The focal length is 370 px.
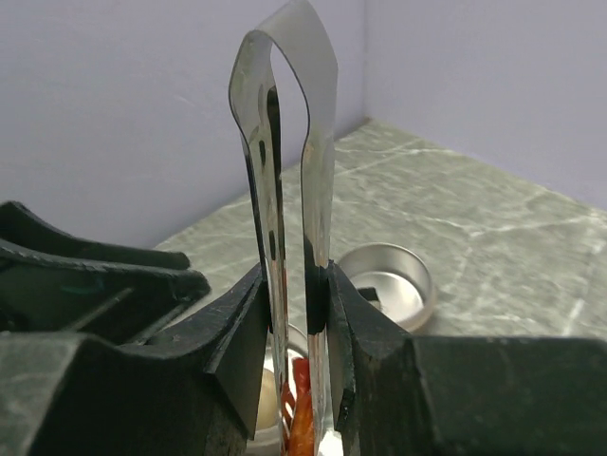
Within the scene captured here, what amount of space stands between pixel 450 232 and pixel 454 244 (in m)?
0.023

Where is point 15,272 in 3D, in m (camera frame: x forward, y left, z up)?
(0.154, 0.123, -0.019)

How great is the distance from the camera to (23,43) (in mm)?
382

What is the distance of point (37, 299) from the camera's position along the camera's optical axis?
0.518 ft

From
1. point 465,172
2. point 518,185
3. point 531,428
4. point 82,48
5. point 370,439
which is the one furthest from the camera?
point 465,172

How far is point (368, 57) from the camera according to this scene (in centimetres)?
71.1

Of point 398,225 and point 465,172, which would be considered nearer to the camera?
point 398,225

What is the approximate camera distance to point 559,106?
497 mm

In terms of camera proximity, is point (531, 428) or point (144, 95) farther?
point (144, 95)

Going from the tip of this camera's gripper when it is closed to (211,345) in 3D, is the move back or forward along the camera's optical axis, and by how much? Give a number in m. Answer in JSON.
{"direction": "back", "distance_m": 0.078}

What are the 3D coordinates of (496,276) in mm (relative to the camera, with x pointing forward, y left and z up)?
(450, -226, -62)

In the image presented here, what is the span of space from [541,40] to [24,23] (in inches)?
23.50

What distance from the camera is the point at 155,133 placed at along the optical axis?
0.515m

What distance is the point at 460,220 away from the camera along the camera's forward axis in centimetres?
52.5

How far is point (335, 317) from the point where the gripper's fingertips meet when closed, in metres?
0.059

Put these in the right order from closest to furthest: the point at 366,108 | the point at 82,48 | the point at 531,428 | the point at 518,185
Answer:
1. the point at 531,428
2. the point at 82,48
3. the point at 518,185
4. the point at 366,108

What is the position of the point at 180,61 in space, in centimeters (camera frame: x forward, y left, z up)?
(49.3, 17.3, 21.9)

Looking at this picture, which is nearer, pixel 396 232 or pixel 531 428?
pixel 531 428

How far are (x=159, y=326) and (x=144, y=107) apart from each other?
0.399 m

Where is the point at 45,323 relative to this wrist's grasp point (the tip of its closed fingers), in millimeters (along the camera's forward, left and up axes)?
(10, 110, -24)

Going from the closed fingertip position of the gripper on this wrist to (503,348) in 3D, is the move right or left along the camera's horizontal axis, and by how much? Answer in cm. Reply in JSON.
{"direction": "right", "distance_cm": 2.2}

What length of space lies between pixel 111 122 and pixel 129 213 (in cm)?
13.5

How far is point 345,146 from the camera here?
70.0 centimetres

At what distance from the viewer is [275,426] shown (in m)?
0.335

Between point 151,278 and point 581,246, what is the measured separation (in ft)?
1.673

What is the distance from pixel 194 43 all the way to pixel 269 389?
438mm

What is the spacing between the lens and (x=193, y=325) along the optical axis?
0.085m
